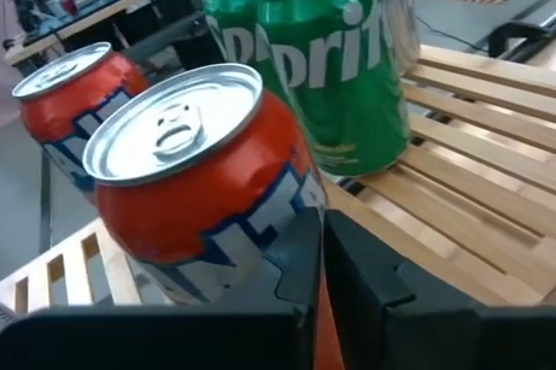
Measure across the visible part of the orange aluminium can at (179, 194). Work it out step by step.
Physical size ≈ 6.2 cm
Edge pixels: (120, 245), (285, 106)
Size in pixels = √((285 - 120)² + (245 - 106)²) = 216 px
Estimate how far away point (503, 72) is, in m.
0.277
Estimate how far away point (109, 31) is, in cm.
256.9
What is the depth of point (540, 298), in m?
0.156
